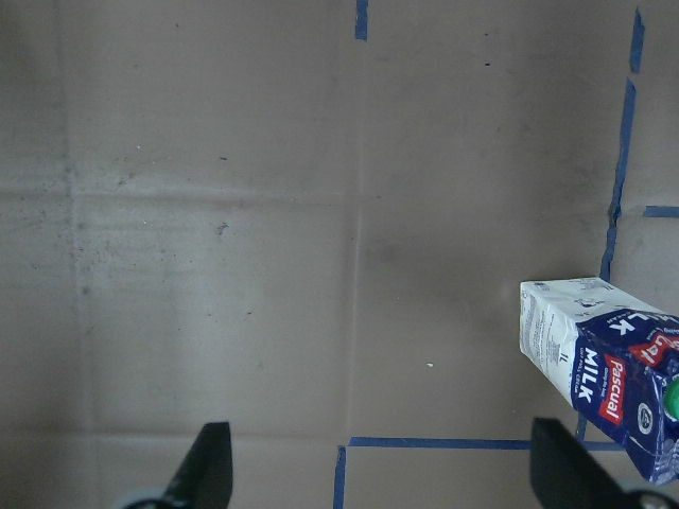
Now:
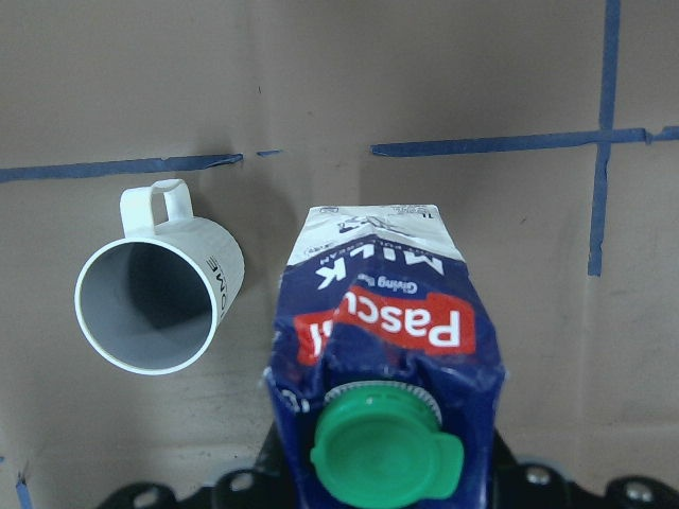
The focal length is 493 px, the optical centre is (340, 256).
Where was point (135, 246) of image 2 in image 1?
out of view
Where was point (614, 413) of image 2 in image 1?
[382, 184]
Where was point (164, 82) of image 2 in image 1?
out of view
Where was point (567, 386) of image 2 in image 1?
[337, 151]
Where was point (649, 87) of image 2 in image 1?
out of view
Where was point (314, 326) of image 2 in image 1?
moved
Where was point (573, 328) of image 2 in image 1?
[341, 90]
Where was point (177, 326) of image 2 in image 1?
out of view
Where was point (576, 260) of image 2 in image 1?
[343, 20]
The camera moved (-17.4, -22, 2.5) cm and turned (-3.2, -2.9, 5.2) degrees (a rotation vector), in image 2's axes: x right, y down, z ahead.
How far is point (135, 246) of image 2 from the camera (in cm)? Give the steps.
In image 1: out of view, so can't triangulate
Depth by eye ≈ 31.0 cm
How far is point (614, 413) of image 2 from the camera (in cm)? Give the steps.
In image 1: (382, 184)
Lens distortion: small
With the camera's turn undone = (382, 184) rotated by (3.2, 2.9, -5.2) degrees = (400, 150)
Shift in y = 150 - 413 = -263 px
Pixels from centre = 150 - 256 = -106 px
Depth = (focal length · move down - pixels from centre · move ahead) / shift = (493 · (-22) - (-106) · 2.5) / (-263) = (-10846 - (-265)) / (-263) = -10581 / (-263) = 40.2 cm
